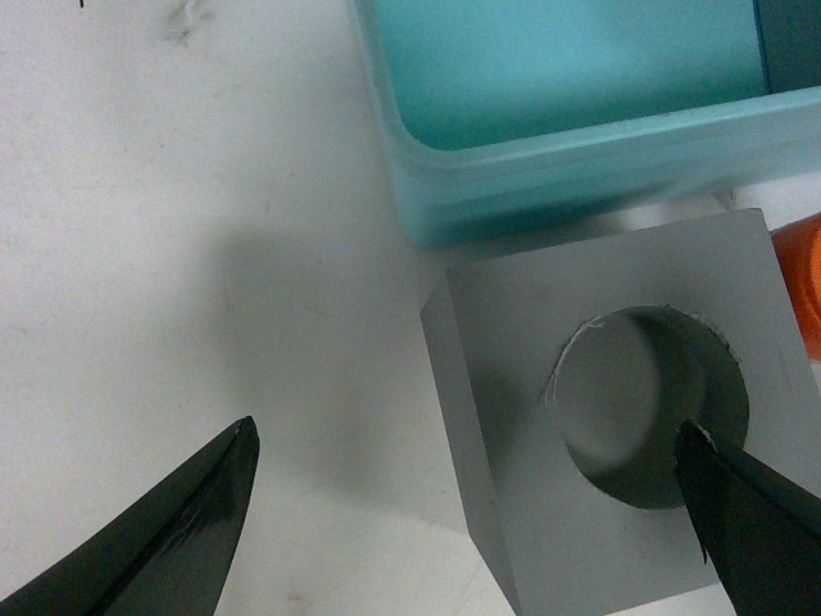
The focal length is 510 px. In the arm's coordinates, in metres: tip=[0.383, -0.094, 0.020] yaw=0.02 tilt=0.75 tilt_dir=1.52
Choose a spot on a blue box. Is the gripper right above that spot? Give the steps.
Blue box: at (550, 153)
Going straight down, the gripper lands at: (412, 426)
Gap right in the image ~ 0.021 m
Gap up in the image ~ 0.058 m
Image right, in the arm's axes = (cos(yaw), sin(yaw)) = (cos(0.02), sin(0.02)) = (1.000, 0.020)
Image up, in the arm's axes = (-sin(yaw), cos(yaw)) = (-0.020, 1.000)
Move = gap right * image right + gap up * image up = 0.021 * (1.000, 0.020) + 0.058 * (-0.020, 1.000) = (0.020, 0.058) m
Target = tip + move = (0.383, -0.094) + (0.020, 0.058) = (0.403, -0.036) m
Length of the move = sqrt(0.020**2 + 0.058**2) = 0.061 m
Lined up (within 0.02 m)? 0.061 >= 0.02, so no
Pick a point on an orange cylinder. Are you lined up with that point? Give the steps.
Orange cylinder: at (798, 275)
Going straight down, the gripper lands at: (412, 426)
Gap right in the image ~ 0.098 m
Gap up in the image ~ 0.041 m
Image right, in the arm's axes = (cos(yaw), sin(yaw)) = (cos(0.02), sin(0.02)) = (1.000, 0.020)
Image up, in the arm's axes = (-sin(yaw), cos(yaw)) = (-0.020, 1.000)
Move = gap right * image right + gap up * image up = 0.098 * (1.000, 0.020) + 0.041 * (-0.020, 1.000) = (0.097, 0.043) m
Target = tip + move = (0.383, -0.094) + (0.097, 0.043) = (0.480, -0.051) m
Length of the move = sqrt(0.097**2 + 0.043**2) = 0.106 m
Lined up (within 0.02 m)? 0.106 >= 0.02, so no
